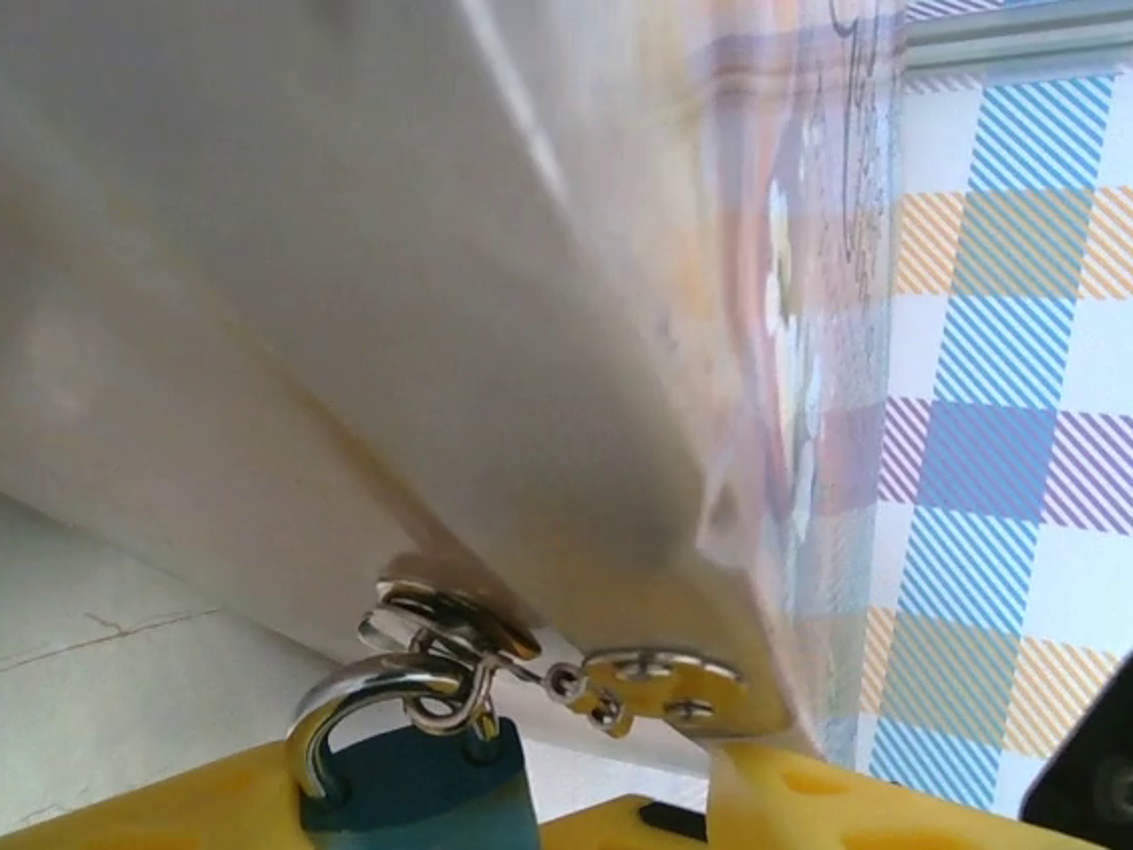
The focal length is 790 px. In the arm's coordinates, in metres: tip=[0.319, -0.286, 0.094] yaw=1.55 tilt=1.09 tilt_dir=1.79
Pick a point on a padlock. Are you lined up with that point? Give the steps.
Padlock: pixel (417, 820)
Where the gripper would land, going straight down: (509, 782)
Error right in the picture ≈ -0.013 m
Error up in the picture ≈ 0.002 m
Picture right, in the arm's axes = (cos(yaw), sin(yaw)) = (cos(1.55), sin(1.55)) = (0.021, 1.000)
Picture up, in the arm's axes = (-sin(yaw), cos(yaw)) = (-1.000, 0.021)
Move = error right × picture right + error up × picture up = -0.013 × (0.021, 1.000) + 0.002 × (-1.000, 0.021) = (-0.002, -0.013) m
New position = tip + move = (0.319, -0.286) + (-0.002, -0.013) = (0.317, -0.299) m
Distance to move = √((-0.002)² + (-0.013)²) = 0.013 m
Lined up (within 0.02 m)? 0.013 < 0.02, so yes
